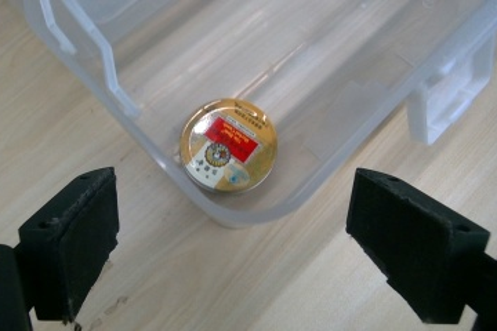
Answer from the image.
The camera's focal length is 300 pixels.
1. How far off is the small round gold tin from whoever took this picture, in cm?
Around 21.2 centimetres.
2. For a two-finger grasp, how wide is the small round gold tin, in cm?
Around 6.7 centimetres.
